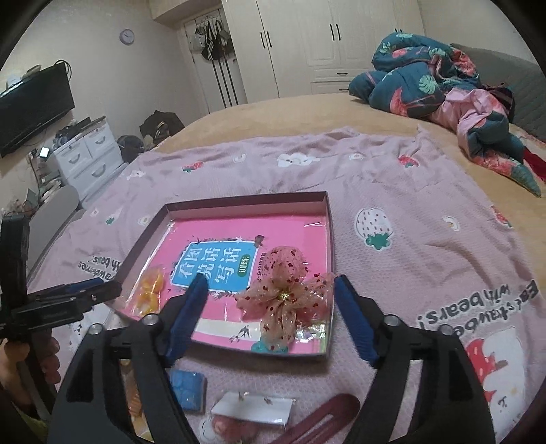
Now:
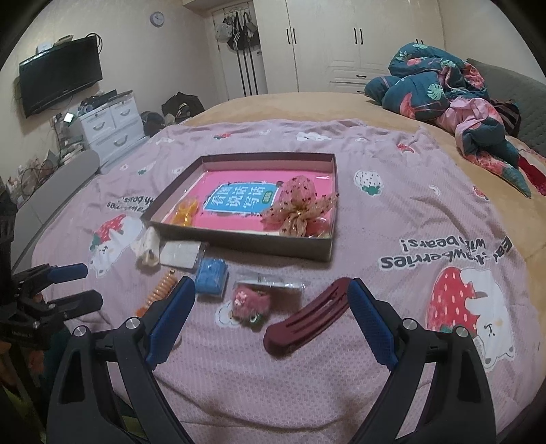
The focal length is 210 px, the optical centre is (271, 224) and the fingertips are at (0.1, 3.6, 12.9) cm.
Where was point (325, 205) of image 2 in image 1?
[318, 292]
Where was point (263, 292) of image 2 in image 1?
[246, 423]
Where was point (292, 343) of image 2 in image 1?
out of view
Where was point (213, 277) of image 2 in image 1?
[187, 397]
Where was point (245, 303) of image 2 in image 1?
[225, 432]
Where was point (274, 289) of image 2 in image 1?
[257, 423]
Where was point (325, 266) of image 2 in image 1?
[322, 369]
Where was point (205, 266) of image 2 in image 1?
[176, 382]
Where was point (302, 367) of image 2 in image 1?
out of view
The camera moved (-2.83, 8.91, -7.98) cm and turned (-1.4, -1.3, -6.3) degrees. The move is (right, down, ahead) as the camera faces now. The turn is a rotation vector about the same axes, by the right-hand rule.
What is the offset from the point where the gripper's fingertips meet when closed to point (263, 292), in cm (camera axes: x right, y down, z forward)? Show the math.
Match in image 1: (246, 423)
Lens distortion: too large to triangulate
Depth ≈ 19.5 cm
Right of the camera ≈ -0.7 cm
Down from the camera ≈ 6.6 cm
From the fingertips = (right, down, depth) - fingertips = (-0.7, 6.6, 19.5) - (0.1, 3.6, 12.9) = (-0.8, 3.0, 6.6) cm
Would the fingertips close on that exact spot? no
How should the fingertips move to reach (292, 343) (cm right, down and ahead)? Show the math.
Match in image 1: out of view, so can't triangulate
Depth ≈ 16.1 cm
Right of the camera ≈ 1.9 cm
Down from the camera ≈ 10.3 cm
From the fingertips = (right, down, depth) - fingertips = (1.9, 10.3, 16.1) - (0.1, 3.6, 12.9) = (1.8, 6.7, 3.2) cm
Would the fingertips close on that exact spot? no
